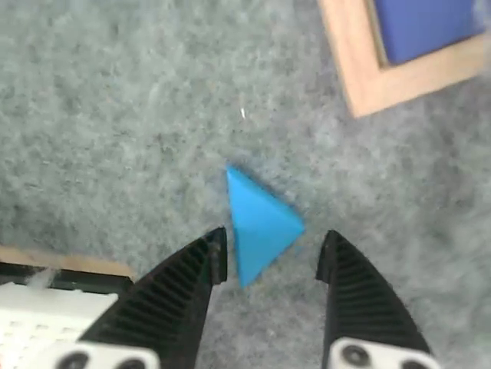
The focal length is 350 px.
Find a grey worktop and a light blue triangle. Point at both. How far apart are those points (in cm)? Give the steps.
Grey worktop: at (116, 92), depth ≈ 10.6 cm
Light blue triangle: at (261, 223), depth ≈ 11.7 cm
Difference in the image plane ≈ 6.0 cm
Depth difference = 11.7 − 10.6 = 1.1 cm
Total distance = √(difference in the image plane² + depth difference²) = √(6.0² + 1.1²) = 6.1 cm
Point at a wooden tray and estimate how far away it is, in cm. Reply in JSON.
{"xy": [368, 77], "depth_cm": 9.1}
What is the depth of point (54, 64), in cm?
10.3
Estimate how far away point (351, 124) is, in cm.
10.8
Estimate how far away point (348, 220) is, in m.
0.12
